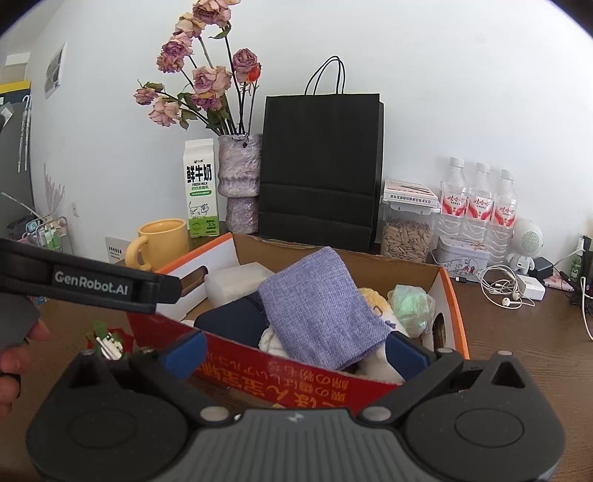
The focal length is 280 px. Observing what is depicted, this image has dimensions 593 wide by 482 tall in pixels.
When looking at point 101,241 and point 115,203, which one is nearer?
point 115,203

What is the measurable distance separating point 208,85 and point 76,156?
1222 millimetres

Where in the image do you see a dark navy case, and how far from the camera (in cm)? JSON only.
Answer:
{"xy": [233, 318], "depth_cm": 28.4}

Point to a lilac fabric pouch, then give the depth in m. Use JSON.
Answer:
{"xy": [315, 307], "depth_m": 0.263}

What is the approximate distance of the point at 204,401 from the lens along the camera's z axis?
0.060 metres

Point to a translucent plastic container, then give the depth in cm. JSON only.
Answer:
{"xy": [237, 279], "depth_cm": 35.1}

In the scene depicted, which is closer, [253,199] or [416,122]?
[416,122]

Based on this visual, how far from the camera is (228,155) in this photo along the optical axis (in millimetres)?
576

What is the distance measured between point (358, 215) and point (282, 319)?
332 mm

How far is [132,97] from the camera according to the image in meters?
0.779

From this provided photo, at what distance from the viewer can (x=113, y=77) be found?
0.778 meters

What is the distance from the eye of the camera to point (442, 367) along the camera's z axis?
7.4 centimetres

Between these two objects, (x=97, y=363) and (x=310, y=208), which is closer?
(x=97, y=363)

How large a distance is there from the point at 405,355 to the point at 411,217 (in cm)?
44.0

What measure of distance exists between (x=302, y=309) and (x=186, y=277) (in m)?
0.171

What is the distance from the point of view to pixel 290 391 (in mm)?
201

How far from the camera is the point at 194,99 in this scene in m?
0.464

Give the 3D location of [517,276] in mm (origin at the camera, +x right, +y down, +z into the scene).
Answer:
(443, 18, 423)

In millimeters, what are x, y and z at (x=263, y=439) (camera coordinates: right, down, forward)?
(-7, 34, 47)

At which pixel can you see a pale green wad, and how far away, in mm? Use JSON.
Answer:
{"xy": [411, 302], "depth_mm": 288}

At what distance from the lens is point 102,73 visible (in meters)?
0.793
